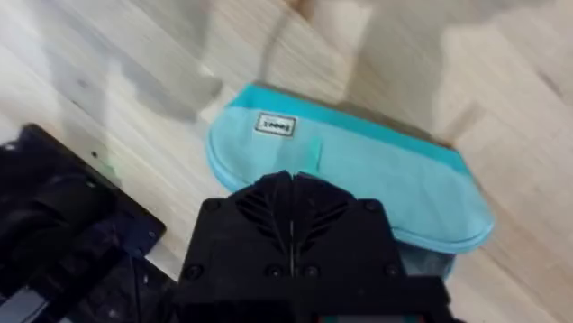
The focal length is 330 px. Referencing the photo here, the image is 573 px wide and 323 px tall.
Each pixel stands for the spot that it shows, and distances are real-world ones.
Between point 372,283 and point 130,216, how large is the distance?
0.368m

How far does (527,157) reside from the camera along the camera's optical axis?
28.0cm

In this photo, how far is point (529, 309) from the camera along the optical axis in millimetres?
343

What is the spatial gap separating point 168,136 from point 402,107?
239 mm

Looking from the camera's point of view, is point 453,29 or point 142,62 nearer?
point 453,29

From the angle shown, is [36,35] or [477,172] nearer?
[477,172]

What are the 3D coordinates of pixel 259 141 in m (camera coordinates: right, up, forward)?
(-0.021, 0.016, 0.265)

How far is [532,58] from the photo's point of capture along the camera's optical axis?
24.8 centimetres

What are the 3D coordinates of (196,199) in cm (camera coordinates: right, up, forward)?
(-10.3, -4.4, 38.3)

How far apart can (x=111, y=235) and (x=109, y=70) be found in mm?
208

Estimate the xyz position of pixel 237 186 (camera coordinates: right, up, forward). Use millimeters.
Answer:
(-33, -17, 225)

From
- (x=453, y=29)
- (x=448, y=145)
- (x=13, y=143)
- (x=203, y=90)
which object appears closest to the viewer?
(x=453, y=29)

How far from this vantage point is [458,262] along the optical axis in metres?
0.338

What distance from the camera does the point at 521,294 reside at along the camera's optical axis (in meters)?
0.338

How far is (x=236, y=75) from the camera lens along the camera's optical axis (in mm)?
307

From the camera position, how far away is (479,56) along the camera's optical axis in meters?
0.255

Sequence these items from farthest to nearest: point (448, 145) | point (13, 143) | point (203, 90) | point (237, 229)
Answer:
1. point (13, 143)
2. point (203, 90)
3. point (448, 145)
4. point (237, 229)

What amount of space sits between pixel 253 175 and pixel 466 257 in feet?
0.809

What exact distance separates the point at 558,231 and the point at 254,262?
313 millimetres

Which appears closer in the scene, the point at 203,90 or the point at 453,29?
the point at 453,29

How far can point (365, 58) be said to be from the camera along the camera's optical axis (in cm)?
27.5

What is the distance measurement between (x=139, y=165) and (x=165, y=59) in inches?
5.17

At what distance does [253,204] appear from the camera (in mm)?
167
